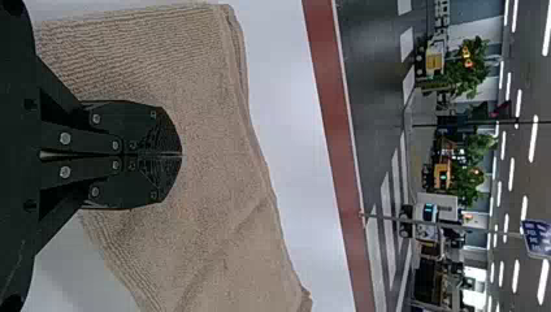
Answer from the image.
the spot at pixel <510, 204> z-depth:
8.96 m
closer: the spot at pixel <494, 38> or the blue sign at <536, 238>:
the blue sign at <536, 238>
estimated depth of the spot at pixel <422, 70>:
7.93 m
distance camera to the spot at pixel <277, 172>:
0.36 m
